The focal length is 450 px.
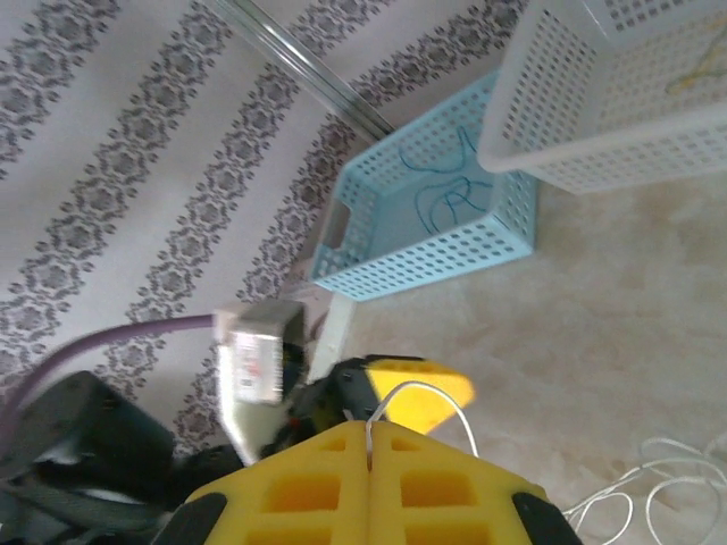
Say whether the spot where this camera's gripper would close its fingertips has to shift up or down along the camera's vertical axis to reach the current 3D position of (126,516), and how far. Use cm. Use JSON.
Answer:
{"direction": "down", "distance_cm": 7.6}

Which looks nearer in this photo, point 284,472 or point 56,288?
point 284,472

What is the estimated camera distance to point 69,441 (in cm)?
18.8

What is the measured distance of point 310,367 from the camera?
571 mm

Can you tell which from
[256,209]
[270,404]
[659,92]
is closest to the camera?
[270,404]

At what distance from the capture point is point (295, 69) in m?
0.752

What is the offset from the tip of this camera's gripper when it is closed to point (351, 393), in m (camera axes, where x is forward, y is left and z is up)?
(0.185, 0.008, -0.037)

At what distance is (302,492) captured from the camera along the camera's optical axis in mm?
72

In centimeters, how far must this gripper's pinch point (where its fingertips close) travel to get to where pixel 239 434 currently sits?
13.5

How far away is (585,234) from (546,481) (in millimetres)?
216

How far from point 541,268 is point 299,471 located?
0.399m

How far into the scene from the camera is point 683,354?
30.2cm

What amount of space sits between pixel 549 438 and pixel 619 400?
60 millimetres

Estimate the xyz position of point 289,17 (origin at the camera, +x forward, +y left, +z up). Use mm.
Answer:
(694, 117, 407)

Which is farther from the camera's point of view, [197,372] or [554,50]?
[197,372]

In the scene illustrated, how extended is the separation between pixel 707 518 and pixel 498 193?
266 mm

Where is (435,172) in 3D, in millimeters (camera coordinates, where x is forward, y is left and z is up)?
(630, -101, 149)

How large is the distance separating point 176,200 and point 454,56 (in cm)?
45.9

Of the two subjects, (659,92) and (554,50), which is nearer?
(659,92)

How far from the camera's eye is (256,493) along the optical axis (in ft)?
0.211

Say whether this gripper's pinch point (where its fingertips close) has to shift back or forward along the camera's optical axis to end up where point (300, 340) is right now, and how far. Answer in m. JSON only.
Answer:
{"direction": "forward", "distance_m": 0.135}

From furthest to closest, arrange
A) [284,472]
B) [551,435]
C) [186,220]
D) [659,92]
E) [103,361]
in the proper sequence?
[186,220]
[103,361]
[659,92]
[551,435]
[284,472]

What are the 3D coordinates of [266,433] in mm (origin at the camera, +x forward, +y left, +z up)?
(224, 49, -78)

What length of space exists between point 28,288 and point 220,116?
0.362 m

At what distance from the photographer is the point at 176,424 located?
0.673 m

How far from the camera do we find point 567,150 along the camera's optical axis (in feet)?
1.066

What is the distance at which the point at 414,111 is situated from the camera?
787 mm
